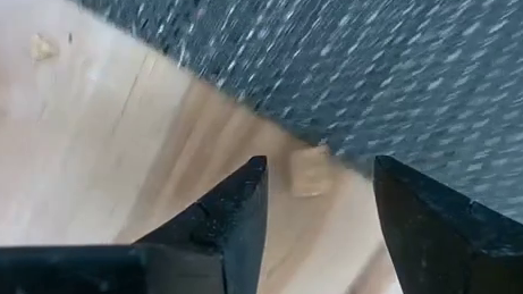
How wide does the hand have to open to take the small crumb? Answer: approximately 1.5 cm
